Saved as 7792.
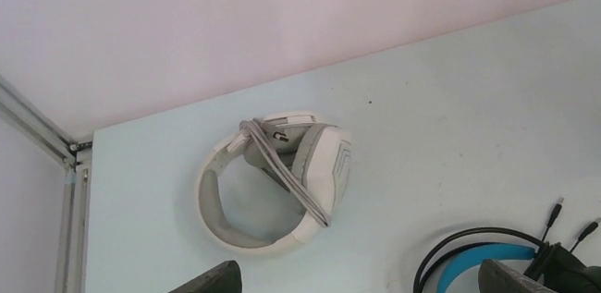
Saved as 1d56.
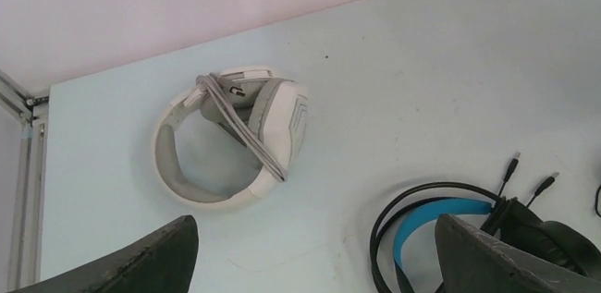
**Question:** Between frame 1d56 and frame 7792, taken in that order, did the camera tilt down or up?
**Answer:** up

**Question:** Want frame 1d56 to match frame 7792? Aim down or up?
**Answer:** up

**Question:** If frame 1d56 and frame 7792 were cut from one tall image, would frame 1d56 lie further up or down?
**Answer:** down

